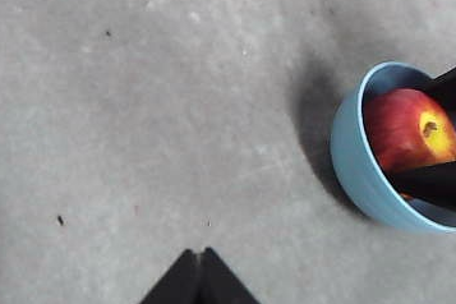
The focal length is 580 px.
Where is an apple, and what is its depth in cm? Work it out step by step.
Pixel: (410, 130)
Opposite edges: (403, 89), (418, 166)
Size in the image = √((418 - 403)² + (166 - 89)²) = 78 px
True size ≈ 5.5 cm
Distance = focal length · true size / size in the image = 580 · 5.5 / 78 = 40.9 cm
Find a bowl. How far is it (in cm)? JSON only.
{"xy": [362, 178], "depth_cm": 36.8}
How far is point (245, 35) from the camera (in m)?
0.426
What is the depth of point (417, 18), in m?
0.564
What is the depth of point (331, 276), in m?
0.374
